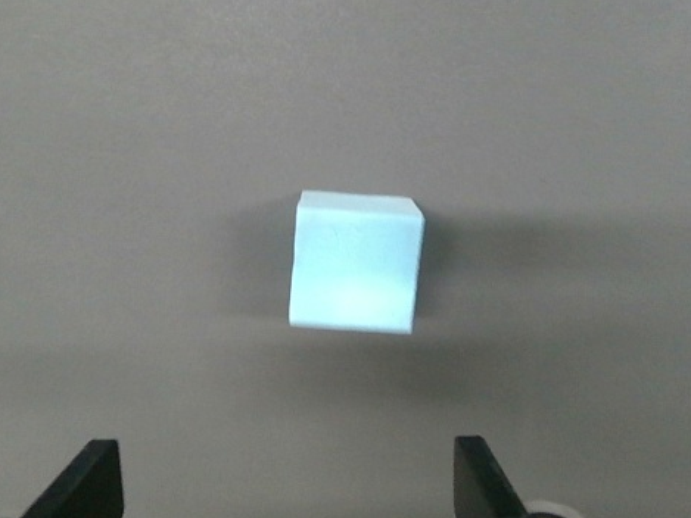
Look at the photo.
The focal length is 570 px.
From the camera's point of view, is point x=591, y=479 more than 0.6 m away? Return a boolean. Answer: False
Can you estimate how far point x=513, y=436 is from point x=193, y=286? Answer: That's roughly 0.220 m.
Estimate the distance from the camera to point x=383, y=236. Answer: Maybe 0.257 m.
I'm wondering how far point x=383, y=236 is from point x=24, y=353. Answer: The distance is about 0.245 m.
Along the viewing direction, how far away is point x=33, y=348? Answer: I'd say 0.346 m.
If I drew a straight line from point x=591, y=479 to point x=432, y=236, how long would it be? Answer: It's about 0.196 m.
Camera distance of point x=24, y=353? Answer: It's about 0.346 m away.
